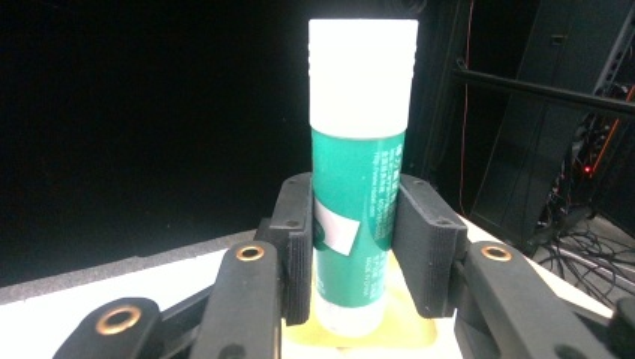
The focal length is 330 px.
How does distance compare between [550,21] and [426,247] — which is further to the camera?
[550,21]

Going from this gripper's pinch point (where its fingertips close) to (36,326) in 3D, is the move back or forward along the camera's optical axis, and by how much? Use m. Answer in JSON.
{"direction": "forward", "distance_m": 0.132}

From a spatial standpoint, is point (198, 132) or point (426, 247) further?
point (198, 132)

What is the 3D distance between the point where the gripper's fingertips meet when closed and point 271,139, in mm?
1001

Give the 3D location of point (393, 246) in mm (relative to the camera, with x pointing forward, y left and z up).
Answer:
(96, -22, -20)

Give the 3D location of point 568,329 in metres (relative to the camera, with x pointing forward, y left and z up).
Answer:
(0.048, -0.037, -0.022)

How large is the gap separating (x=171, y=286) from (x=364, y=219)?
0.871 feet

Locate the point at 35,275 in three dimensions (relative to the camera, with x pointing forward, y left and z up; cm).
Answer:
(88.9, 77.7, -26.7)

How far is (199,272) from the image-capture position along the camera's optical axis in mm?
309

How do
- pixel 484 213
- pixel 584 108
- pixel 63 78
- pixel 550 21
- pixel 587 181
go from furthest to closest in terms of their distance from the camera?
pixel 587 181 > pixel 484 213 > pixel 550 21 > pixel 584 108 > pixel 63 78

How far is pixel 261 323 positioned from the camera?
0.163 ft

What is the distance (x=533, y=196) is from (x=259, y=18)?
1206 mm

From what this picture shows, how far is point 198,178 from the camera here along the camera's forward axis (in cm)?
102.3

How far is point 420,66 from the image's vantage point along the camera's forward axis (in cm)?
121.8

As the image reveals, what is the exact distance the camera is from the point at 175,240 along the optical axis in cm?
107.7

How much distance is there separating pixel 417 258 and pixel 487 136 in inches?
53.10

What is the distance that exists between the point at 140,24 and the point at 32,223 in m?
0.578

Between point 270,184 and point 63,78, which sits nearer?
point 63,78

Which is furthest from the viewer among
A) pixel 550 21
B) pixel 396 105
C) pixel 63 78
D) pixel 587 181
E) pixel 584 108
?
pixel 587 181

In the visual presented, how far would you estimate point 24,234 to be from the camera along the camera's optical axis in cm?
83.0

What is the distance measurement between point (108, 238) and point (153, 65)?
1.722 feet

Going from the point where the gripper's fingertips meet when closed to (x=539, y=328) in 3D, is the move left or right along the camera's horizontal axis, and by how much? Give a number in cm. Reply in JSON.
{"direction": "right", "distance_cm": 2.4}

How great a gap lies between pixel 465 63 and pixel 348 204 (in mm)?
1309

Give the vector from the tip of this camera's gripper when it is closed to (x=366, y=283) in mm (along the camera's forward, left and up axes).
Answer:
(-15, -6, -25)

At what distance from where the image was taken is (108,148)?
2.815ft

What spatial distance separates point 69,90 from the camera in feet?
2.507

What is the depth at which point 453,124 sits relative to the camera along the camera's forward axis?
1.292 m
